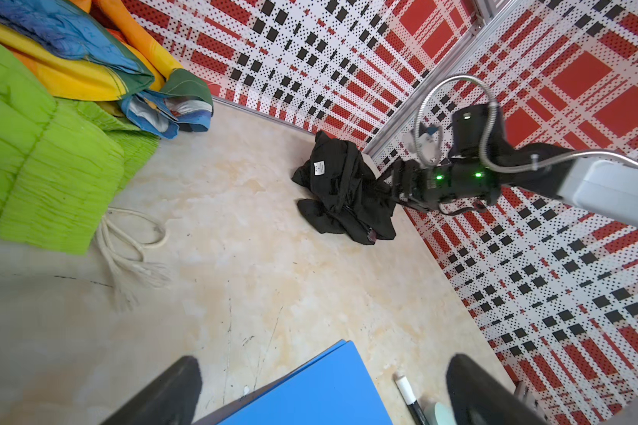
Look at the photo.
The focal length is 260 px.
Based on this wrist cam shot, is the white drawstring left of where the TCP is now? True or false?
True

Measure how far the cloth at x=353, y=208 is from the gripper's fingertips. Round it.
43 centimetres

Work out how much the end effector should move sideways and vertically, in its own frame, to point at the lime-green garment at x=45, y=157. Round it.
Left: 17 centimetres, up: 5 centimetres

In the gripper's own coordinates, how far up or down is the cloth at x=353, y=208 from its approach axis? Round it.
Down: 12 centimetres

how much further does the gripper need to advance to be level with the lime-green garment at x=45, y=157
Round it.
10 centimetres

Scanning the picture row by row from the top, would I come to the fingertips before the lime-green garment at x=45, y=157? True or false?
False

